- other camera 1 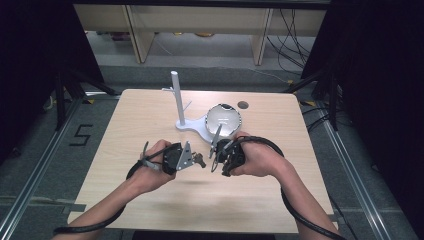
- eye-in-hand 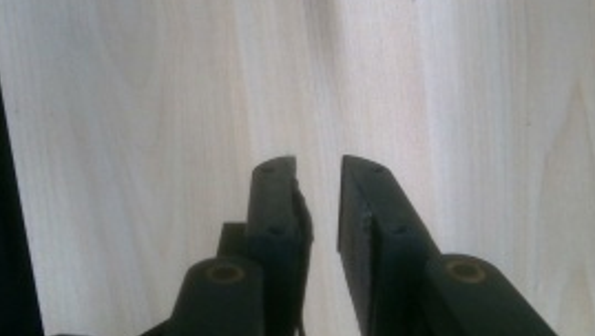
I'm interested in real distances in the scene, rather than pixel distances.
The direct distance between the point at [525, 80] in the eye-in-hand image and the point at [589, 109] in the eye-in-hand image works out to 3.3 cm.
